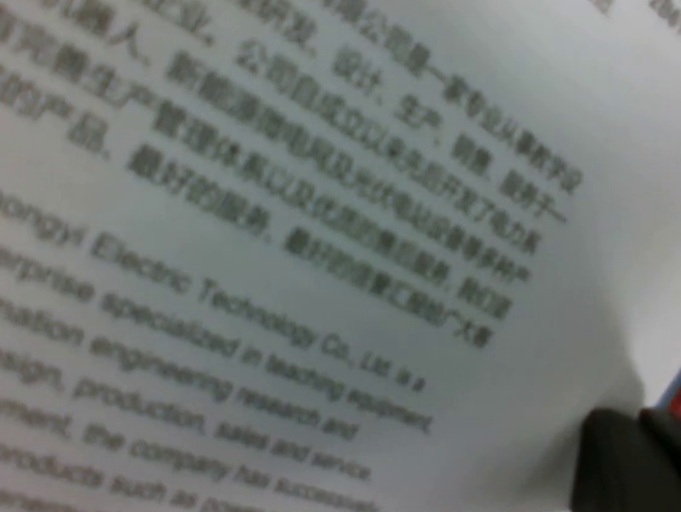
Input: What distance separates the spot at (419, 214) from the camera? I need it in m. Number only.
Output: 0.101
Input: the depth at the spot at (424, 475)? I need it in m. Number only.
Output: 0.113
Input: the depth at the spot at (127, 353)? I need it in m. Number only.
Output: 0.098
